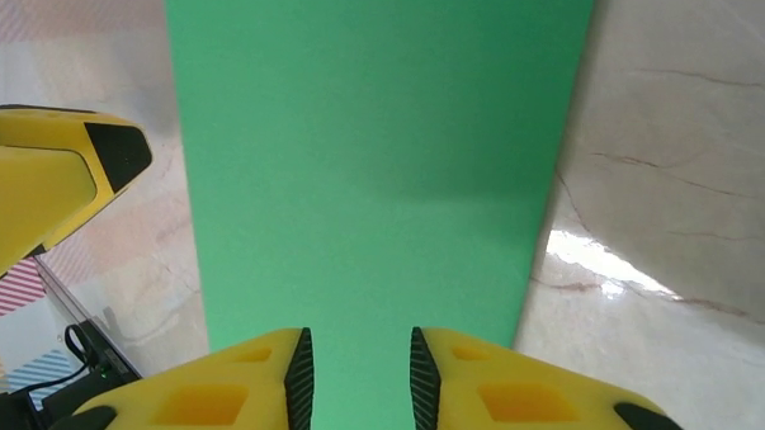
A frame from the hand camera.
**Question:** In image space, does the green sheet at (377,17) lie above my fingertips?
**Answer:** yes

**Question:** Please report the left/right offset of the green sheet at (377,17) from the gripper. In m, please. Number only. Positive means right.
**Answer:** 0.004

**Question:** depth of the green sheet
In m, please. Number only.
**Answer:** 0.122

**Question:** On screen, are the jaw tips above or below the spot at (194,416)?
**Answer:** above

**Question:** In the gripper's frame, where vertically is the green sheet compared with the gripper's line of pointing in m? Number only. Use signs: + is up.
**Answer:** 0.051

